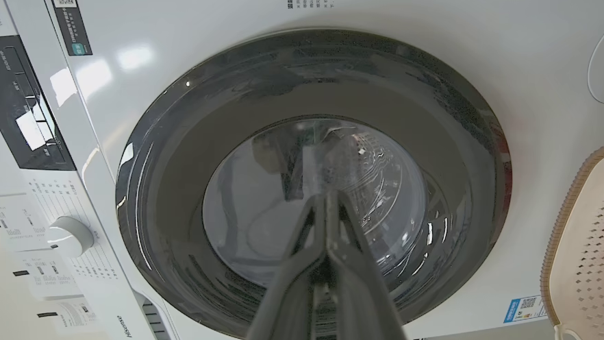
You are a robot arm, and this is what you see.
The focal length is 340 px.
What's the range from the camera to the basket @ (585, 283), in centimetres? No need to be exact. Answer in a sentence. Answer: Looking through the camera, the basket @ (585, 283) is about 46 centimetres away.
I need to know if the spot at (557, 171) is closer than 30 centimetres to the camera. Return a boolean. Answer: False
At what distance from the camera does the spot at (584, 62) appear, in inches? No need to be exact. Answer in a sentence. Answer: From the viewpoint of this photo, the spot at (584, 62) is 14 inches away.
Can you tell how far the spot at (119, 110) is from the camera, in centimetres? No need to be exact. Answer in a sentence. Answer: The spot at (119, 110) has a depth from the camera of 38 centimetres.
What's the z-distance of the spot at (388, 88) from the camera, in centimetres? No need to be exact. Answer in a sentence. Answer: The spot at (388, 88) has a depth from the camera of 31 centimetres.
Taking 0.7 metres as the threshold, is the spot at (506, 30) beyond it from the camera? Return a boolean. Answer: False
